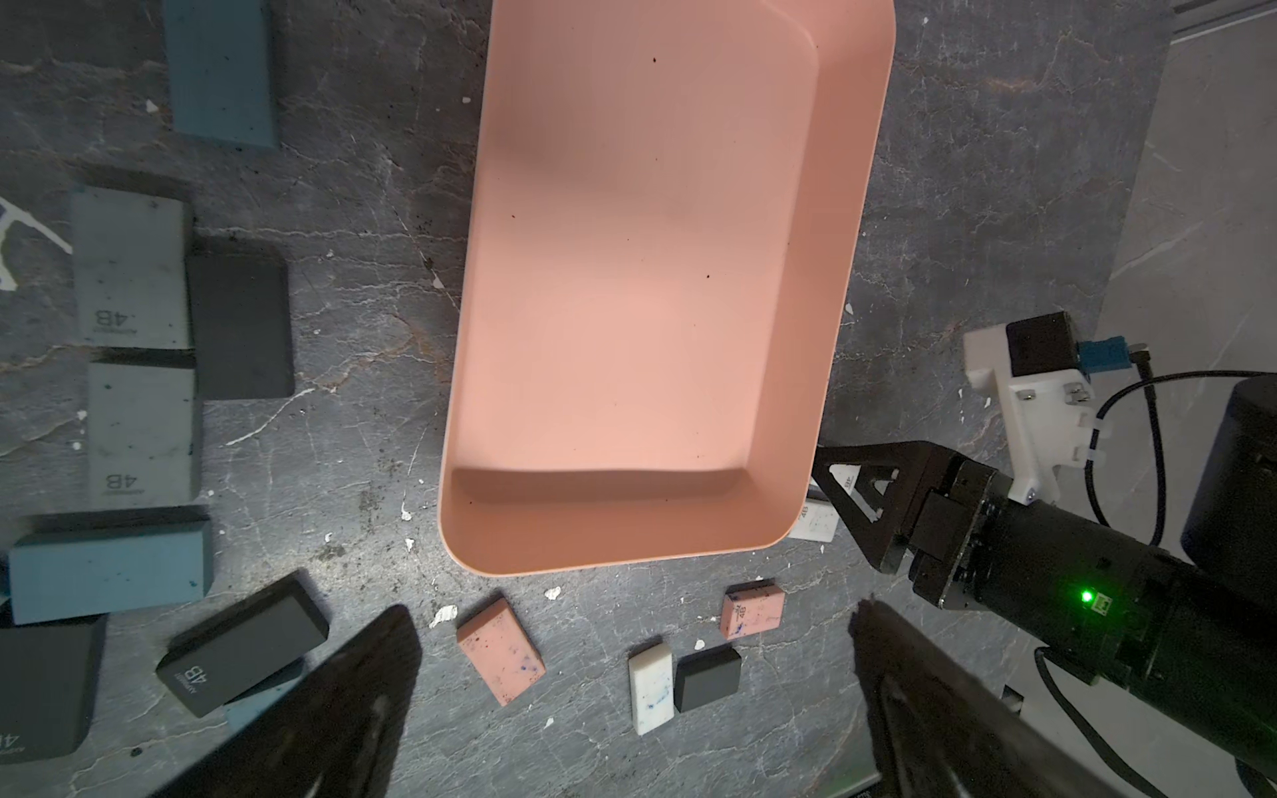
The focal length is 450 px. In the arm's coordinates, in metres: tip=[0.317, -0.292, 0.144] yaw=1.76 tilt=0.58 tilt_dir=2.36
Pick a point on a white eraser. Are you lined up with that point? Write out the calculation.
White eraser: at (816, 521)
Going straight down, the gripper lands at: (507, 461)
Error right in the picture ≈ 0.197 m
Error up in the picture ≈ -0.069 m
Picture right, in the arm's axes = (cos(yaw), sin(yaw)) = (cos(1.76), sin(1.76)) = (-0.188, 0.982)
Picture up, in the arm's axes = (-sin(yaw), cos(yaw)) = (-0.982, -0.188)
Move = error right · picture right + error up · picture up = 0.197 · (-0.188, 0.982) + (-0.069) · (-0.982, -0.188) = (0.031, 0.206) m
New position = tip + move = (0.317, -0.292) + (0.031, 0.206) = (0.348, -0.086) m
Length of the move = √(0.031² + 0.206²) = 0.208 m
Lined up (within 0.02 m)? 0.208 ≥ 0.02, so no
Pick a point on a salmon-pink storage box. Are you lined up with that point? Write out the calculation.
Salmon-pink storage box: at (656, 276)
Going straight down, the gripper lands at: (507, 461)
Error right in the picture ≈ 0.075 m
Error up in the picture ≈ 0.078 m
Picture right, in the arm's axes = (cos(yaw), sin(yaw)) = (cos(1.76), sin(1.76)) = (-0.188, 0.982)
Picture up, in the arm's axes = (-sin(yaw), cos(yaw)) = (-0.982, -0.188)
Move = error right · picture right + error up · picture up = 0.075 · (-0.188, 0.982) + 0.078 · (-0.982, -0.188) = (-0.091, 0.059) m
New position = tip + move = (0.317, -0.292) + (-0.091, 0.059) = (0.226, -0.233) m
Length of the move = √((-0.091)² + 0.059²) = 0.108 m
Lined up (within 0.02 m)? 0.108 ≥ 0.02, so no
